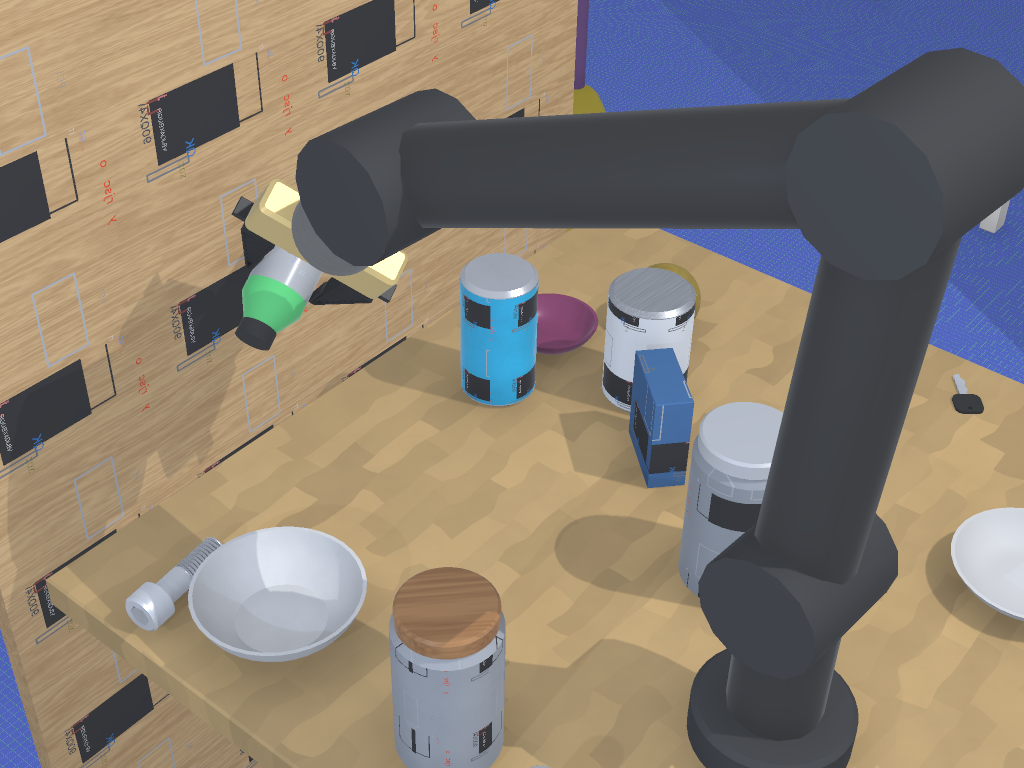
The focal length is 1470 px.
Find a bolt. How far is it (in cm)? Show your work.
Position in the image: (167, 590)
Endpoints: (133, 621), (219, 542)
Size in pixels = √((219 - 133)² + (621 - 542)²) = 117 px
Real size ≈ 8.6 cm
Depth = focal length · real size / size in pixels = 1470 · 8.6 / 117 = 108.1 cm
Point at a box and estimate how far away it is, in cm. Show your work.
Position in the image: (660, 417)
Endpoints: (655, 487), (667, 348)
Size in pixels = √((667 - 655)² + (487 - 348)²) = 140 px
Real size ≈ 11.4 cm
Depth = focal length · real size / size in pixels = 1470 · 11.4 / 140 = 119.7 cm
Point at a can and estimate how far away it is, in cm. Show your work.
Position in the image: (645, 325)
Endpoints: (605, 337), (690, 343)
Size in pixels = √((690 - 605)² + (343 - 337)²) = 85 px
Real size ≈ 7.3 cm
Depth = focal length · real size / size in pixels = 1470 · 7.3 / 85 = 126.2 cm
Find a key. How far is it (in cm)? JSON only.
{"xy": [966, 399], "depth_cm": 129.5}
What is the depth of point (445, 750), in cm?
94.4
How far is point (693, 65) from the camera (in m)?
3.24
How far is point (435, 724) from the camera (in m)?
0.93
